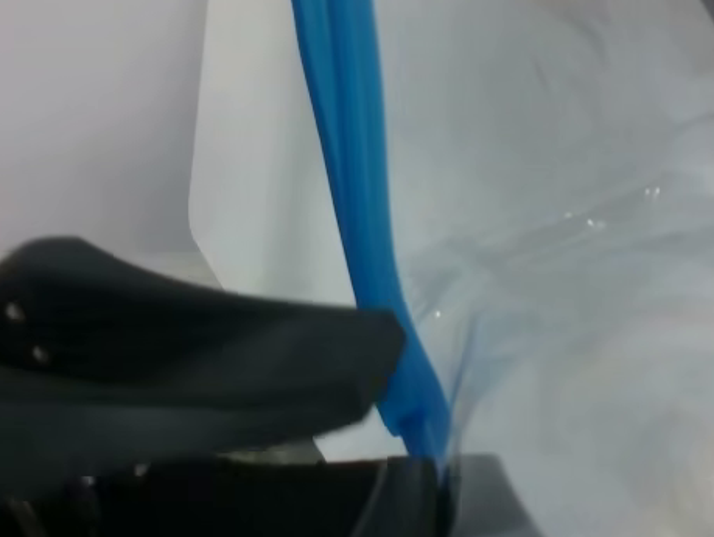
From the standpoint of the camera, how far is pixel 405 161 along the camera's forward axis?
1.571 feet

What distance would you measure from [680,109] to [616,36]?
4.2cm

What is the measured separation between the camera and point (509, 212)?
0.400 m

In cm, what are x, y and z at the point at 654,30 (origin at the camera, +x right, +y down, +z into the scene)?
(10.2, -8.2, 32.2)

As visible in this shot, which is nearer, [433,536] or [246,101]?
[433,536]

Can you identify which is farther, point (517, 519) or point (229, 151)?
point (229, 151)

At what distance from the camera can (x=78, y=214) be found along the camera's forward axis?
3.290ft

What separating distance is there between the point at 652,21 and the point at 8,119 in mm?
711

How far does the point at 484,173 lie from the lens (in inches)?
16.35

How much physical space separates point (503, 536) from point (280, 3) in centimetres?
57.9

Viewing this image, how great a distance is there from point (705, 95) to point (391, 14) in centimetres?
21.7

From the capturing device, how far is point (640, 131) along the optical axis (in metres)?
0.329

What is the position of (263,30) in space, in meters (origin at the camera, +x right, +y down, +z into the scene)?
(-0.064, -0.164, 0.664)

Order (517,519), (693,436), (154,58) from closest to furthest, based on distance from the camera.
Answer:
(517,519), (693,436), (154,58)

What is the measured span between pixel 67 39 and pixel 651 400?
67.7 centimetres

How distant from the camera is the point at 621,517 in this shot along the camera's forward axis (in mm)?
343

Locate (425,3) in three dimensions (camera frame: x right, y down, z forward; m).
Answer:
(0.033, -0.126, 0.452)

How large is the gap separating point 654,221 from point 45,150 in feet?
2.403

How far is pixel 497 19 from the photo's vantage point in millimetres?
402

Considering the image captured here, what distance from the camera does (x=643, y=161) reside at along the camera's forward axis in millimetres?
328

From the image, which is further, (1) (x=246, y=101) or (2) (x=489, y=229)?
(1) (x=246, y=101)

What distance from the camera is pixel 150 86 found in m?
0.903

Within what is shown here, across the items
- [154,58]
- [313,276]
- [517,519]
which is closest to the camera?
[517,519]
